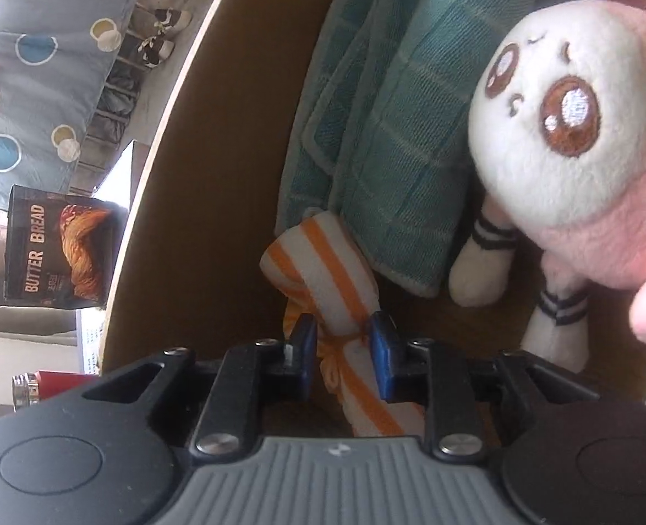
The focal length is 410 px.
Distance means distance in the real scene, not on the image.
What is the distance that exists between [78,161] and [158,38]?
83.2 centimetres

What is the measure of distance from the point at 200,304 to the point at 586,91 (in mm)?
171

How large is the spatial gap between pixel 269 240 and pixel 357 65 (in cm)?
9.2

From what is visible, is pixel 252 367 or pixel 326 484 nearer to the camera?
pixel 326 484

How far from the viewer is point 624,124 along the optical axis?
77 millimetres

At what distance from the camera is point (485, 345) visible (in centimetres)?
16.4

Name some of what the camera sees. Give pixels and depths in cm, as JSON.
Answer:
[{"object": "cardboard box", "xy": [180, 121], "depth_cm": 14.7}, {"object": "orange-striped white cloth", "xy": [317, 261], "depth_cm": 16.7}, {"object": "bread box", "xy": [54, 250], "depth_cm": 66.4}, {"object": "pink plush toy", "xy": [592, 121], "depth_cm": 8.3}]

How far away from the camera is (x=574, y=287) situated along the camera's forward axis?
11.6cm

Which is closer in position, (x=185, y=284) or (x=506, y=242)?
(x=506, y=242)

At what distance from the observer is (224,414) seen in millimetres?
67

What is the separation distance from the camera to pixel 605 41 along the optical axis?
0.077 meters

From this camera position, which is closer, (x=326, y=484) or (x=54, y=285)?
(x=326, y=484)

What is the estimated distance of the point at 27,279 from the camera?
0.654m

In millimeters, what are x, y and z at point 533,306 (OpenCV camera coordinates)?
(84, 19, 150)

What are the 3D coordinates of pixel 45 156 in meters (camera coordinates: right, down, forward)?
(-1.506, -0.535, 1.801)

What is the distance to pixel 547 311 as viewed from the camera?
124mm

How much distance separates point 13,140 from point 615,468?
2398 mm

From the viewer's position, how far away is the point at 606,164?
82 millimetres
